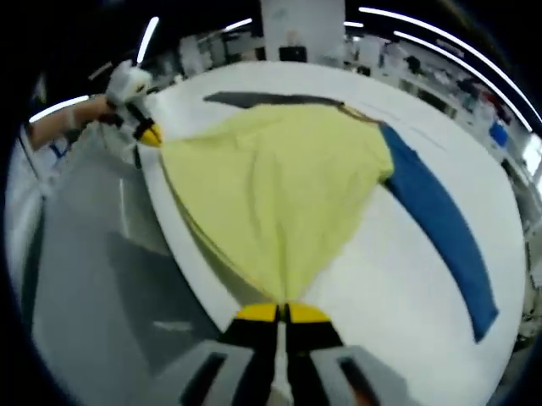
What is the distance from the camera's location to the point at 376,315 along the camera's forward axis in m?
0.13

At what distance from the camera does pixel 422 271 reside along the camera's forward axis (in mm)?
144

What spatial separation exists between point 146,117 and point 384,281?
1.533 feet

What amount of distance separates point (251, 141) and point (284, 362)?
30.0 cm

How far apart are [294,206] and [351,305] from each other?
0.11m

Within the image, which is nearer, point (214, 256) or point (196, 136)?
point (214, 256)

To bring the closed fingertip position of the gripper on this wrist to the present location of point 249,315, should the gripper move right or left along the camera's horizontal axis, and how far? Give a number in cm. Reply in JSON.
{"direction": "left", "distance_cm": 2.8}

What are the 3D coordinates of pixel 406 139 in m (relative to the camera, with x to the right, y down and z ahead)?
(0.280, -0.178, 0.291)

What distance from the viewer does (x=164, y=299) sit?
0.14 meters

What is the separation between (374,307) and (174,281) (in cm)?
20.1

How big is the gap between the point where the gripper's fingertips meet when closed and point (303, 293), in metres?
0.02

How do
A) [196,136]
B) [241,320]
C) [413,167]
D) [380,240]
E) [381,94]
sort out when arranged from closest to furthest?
1. [241,320]
2. [380,240]
3. [413,167]
4. [196,136]
5. [381,94]

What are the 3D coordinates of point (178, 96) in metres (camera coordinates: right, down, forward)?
(-0.505, -0.616, 0.620)

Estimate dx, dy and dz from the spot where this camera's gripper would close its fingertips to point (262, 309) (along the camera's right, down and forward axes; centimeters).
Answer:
(-2.1, -0.4, -3.6)

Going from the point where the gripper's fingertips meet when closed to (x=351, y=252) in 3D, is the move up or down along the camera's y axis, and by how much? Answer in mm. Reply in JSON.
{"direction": "up", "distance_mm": 22}

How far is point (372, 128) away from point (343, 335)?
1.197 feet

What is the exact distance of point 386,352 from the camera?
106mm

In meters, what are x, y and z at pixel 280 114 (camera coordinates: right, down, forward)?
(0.003, -0.222, 0.330)

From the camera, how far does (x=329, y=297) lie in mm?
143

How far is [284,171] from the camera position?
0.742 feet

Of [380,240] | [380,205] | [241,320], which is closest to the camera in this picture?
[241,320]

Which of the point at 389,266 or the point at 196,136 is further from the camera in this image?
the point at 196,136

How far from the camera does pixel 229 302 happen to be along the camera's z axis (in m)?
0.14

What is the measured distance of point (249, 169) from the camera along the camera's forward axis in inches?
9.23

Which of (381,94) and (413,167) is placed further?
(381,94)

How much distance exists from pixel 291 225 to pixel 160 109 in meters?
0.80

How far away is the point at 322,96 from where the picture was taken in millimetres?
390
